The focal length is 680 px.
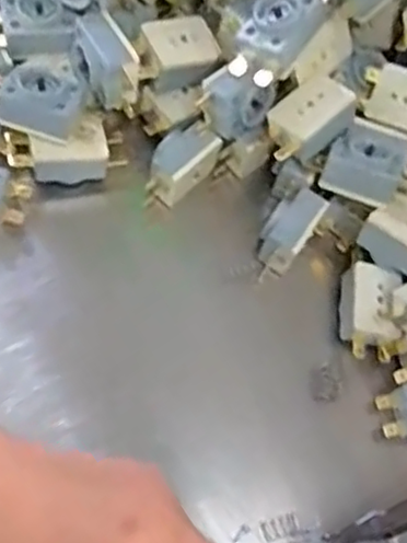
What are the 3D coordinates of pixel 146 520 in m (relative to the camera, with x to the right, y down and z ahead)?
(-0.020, 0.087, 0.226)

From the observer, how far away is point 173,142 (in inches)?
14.46

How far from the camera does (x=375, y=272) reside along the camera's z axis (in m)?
0.35

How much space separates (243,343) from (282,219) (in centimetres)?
6.7

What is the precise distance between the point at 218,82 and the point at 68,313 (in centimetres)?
13.5

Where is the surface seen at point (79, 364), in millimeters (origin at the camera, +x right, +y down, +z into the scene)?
(-62, 47, 335)

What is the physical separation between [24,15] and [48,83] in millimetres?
42

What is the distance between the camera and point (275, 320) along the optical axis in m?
0.37

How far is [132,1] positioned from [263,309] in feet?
0.56

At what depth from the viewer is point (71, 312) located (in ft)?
1.13

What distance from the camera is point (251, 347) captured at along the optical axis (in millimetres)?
363

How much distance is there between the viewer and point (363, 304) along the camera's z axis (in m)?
0.35

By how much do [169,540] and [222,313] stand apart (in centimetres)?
15.2

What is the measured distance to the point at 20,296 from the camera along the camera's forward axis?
1.122 ft

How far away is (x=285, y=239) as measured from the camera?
0.35 meters

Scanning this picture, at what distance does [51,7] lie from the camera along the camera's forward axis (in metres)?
0.37

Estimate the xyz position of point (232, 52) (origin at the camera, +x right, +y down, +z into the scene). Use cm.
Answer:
(1.4, -10.5, 36.2)

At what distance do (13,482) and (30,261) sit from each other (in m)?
0.14
